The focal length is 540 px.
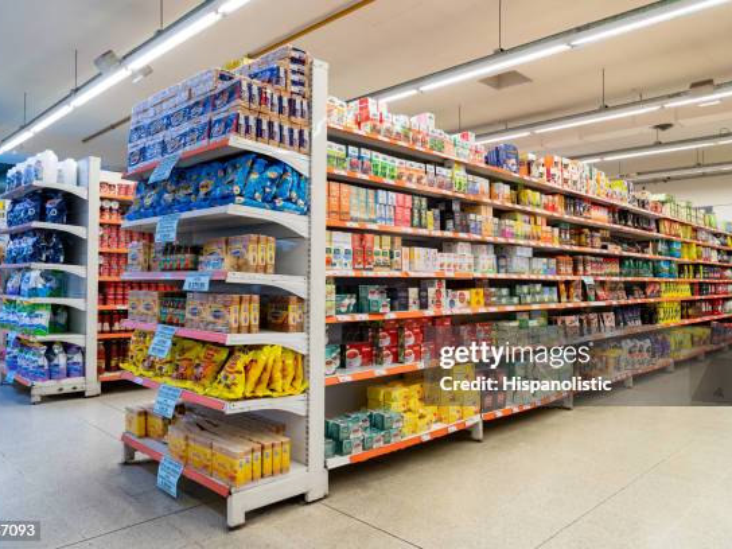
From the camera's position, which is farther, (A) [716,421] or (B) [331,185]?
(A) [716,421]

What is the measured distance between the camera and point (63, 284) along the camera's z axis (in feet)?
19.1

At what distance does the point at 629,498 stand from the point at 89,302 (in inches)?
202

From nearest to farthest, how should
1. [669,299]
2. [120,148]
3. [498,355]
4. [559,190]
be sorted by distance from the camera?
[498,355] → [559,190] → [669,299] → [120,148]

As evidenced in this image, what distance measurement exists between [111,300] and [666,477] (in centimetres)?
539

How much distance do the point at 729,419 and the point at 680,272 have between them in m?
4.41

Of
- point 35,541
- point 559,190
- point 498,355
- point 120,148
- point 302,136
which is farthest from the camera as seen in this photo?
point 120,148

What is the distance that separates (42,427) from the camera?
444 cm

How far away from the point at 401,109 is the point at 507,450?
862 centimetres

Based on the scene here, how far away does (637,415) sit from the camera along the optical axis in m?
5.36

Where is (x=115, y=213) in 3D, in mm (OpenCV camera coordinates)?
(-2794, -681, 5977)

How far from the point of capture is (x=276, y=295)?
3.18m

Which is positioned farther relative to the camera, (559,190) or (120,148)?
(120,148)

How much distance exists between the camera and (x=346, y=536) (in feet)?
8.59

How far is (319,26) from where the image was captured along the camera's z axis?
723 centimetres

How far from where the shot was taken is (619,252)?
6.67m

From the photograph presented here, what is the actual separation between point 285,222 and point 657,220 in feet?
22.8

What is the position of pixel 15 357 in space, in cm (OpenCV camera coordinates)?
(-381, 90, 581)

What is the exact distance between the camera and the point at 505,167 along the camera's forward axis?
15.8ft

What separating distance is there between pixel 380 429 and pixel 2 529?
2.09 m

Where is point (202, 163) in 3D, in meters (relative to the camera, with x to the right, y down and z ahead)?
(-0.98, -0.66, 3.22)

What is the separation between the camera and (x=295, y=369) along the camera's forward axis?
3.01 meters

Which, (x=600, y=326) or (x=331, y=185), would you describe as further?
(x=600, y=326)
